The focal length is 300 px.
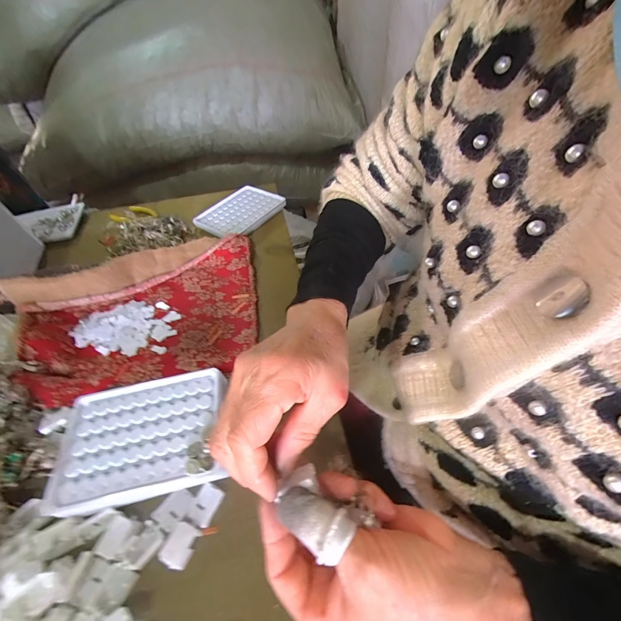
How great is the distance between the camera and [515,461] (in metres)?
0.188

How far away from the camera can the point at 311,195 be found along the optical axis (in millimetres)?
1426

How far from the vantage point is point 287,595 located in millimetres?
167

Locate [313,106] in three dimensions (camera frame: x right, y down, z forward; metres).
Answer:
(0.010, -0.744, 1.086)

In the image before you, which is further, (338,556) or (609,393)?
(338,556)

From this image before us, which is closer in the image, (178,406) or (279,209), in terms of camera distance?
(178,406)

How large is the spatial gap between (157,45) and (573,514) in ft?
4.224

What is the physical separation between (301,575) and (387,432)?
0.515 feet

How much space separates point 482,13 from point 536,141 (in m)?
0.091

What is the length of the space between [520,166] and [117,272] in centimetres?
40.2

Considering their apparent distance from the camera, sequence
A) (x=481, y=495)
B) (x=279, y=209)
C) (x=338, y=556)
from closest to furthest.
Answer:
(x=338, y=556) < (x=481, y=495) < (x=279, y=209)

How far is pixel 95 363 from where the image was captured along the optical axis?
0.323m

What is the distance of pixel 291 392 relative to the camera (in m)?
0.161

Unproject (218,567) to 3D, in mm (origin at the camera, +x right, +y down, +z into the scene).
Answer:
(-68, 190, 220)

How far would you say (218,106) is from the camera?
100.9cm

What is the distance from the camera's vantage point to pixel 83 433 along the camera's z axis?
254 millimetres

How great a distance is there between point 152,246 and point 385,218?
31.7cm

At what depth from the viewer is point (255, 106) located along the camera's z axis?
1.076 m

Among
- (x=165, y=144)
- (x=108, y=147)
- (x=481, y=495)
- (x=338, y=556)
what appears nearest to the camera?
(x=338, y=556)

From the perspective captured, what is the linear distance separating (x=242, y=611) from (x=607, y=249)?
11.64 inches

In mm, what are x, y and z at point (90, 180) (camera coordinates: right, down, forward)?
(-739, -436, 1000)

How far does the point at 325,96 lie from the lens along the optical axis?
1.103 meters

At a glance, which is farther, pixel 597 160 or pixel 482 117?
pixel 482 117
